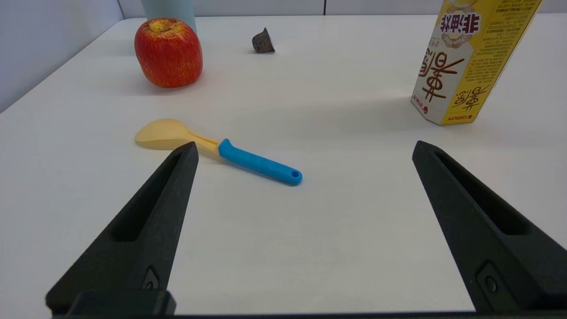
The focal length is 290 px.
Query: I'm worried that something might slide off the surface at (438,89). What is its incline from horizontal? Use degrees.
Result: 86
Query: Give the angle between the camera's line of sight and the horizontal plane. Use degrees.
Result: 42
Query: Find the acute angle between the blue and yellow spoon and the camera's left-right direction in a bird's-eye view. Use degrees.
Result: 20
